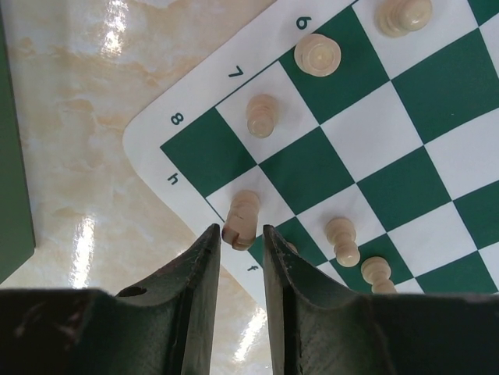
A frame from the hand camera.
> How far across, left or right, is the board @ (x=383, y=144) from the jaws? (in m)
right: 0.071 m
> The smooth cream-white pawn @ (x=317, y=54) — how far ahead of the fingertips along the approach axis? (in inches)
1.1 in
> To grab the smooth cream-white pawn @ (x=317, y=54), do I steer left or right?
right
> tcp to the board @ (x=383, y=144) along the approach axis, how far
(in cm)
3.4 cm
